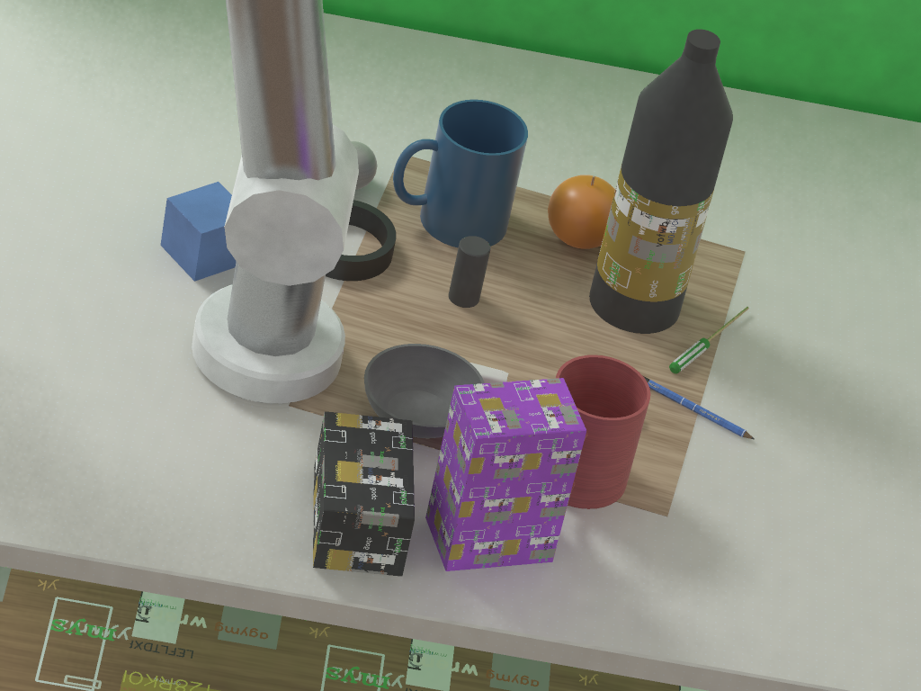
Query: If you measured straight from the screwdriver at column 698, row 348 to the pencil at column 698, row 409 with a ruler, what would you get?
Result: 0.08 metres.
Query: Checking: how far is the spot at column 576, row 207 from my camera right now?
Result: 3.15 metres.
Query: Tell me the distance between the spot at column 1, row 646 and the mug at column 606, row 424.
Result: 1.13 metres.
Query: How far is the box at column 363, row 494 located from the spot at column 576, row 207?
Result: 0.49 metres.
Query: What distance separates the mug at column 606, row 424 from the camera?
Result: 2.85 metres.
Query: What's the length of the vector from the spot at column 380, row 560 to the spot at column 269, row 183?
Result: 0.33 metres.
Query: Estimate how far from the lens the spot at column 269, row 183 is.
Result: 2.82 metres.
